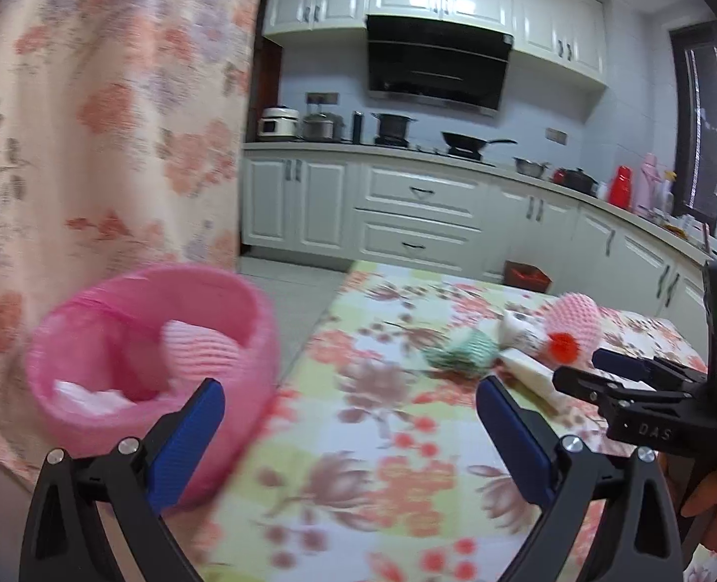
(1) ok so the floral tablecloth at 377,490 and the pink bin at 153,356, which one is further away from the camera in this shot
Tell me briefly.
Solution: the pink bin
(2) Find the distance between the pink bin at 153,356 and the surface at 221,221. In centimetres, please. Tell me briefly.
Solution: Around 34.0 centimetres, point to point.
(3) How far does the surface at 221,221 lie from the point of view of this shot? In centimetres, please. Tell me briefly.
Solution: 57.1 centimetres.
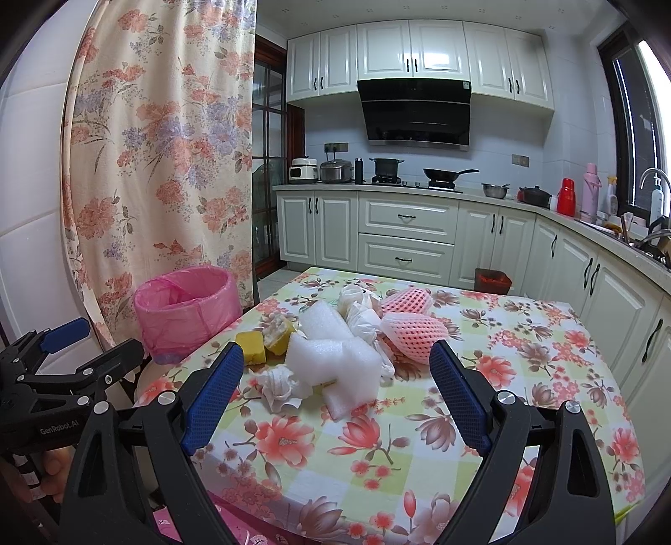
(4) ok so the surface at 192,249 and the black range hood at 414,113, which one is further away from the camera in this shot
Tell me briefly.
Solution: the black range hood at 414,113
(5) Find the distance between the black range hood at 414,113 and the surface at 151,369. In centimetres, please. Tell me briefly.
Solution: Around 230.1 centimetres, point to point.
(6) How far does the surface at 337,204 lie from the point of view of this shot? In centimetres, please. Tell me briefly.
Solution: 197.3 centimetres.
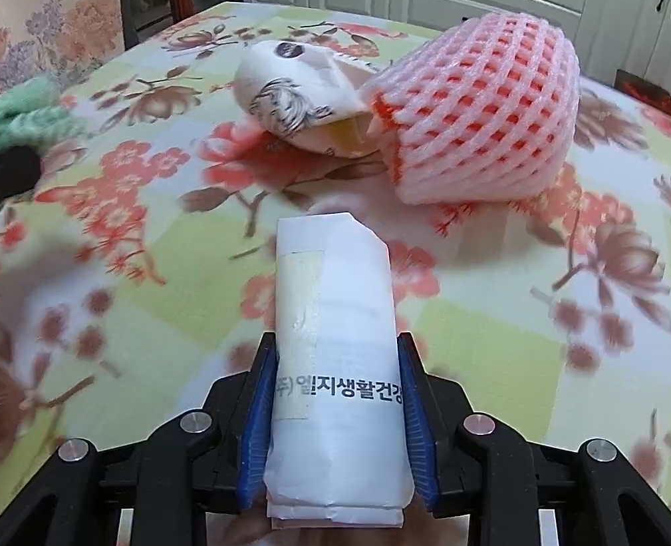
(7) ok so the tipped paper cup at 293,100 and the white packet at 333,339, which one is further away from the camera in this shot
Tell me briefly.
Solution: the tipped paper cup
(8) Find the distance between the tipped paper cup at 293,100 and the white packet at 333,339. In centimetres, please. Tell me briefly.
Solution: Around 10.7 centimetres, point to point.
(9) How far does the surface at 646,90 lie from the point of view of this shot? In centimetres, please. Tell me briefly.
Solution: 98.8 centimetres.
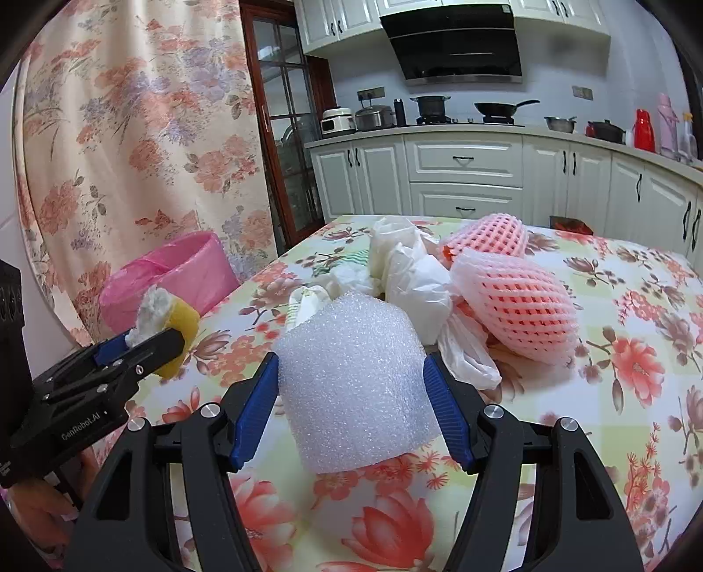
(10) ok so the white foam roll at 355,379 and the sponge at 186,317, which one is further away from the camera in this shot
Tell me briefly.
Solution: the sponge
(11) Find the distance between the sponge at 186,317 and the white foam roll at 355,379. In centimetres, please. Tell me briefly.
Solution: Around 11.6 centimetres, point to point.
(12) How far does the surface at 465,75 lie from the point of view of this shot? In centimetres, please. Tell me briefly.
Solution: 139.5 centimetres.
